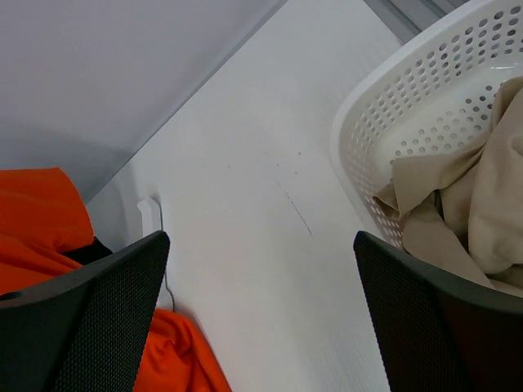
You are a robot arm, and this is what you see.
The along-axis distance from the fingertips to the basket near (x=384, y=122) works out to 20.0 cm.
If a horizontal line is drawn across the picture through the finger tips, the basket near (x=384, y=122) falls above it.
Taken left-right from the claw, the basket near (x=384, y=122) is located 13.0 cm to the right.
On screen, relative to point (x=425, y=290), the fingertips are higher.
